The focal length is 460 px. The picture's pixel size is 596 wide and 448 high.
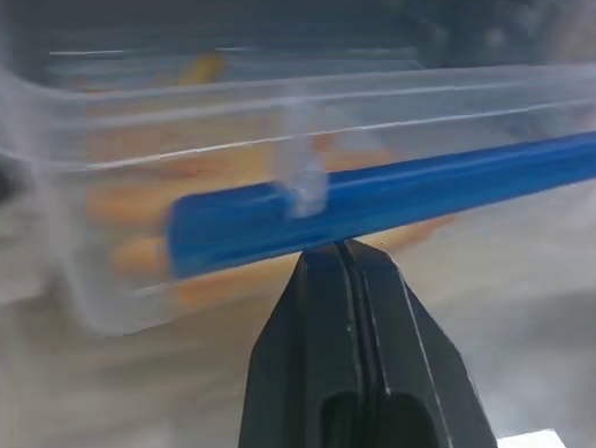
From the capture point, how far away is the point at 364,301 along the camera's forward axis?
7.0cm

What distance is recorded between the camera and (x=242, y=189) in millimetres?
82

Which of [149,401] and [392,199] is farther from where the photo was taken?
[149,401]

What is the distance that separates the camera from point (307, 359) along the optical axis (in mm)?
61

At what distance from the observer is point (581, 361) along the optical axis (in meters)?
0.164

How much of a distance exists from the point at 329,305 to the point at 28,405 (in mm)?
108

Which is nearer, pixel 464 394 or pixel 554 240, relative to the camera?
pixel 464 394

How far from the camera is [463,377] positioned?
0.062m

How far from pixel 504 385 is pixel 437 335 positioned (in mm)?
107

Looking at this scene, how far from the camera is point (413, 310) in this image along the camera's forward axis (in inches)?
2.75

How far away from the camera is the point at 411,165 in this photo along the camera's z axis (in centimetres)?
9.6

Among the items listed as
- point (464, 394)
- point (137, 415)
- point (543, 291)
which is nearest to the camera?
point (464, 394)

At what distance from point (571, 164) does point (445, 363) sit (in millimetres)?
82

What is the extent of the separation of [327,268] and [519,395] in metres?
0.112

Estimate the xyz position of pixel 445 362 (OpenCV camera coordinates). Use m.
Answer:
(0.021, 0.020, 0.063)

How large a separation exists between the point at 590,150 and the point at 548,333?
0.273 feet

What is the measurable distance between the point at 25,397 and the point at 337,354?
4.46 inches

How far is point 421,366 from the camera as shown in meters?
0.061

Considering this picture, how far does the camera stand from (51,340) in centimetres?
14.3

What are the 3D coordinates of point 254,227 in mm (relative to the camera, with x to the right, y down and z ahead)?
(-8, 1, 82)

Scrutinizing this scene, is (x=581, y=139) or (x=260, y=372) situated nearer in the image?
(x=260, y=372)

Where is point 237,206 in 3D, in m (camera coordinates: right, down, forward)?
(-0.011, -0.003, 0.080)

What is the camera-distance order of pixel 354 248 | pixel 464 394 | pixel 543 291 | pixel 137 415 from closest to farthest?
pixel 464 394, pixel 354 248, pixel 137 415, pixel 543 291
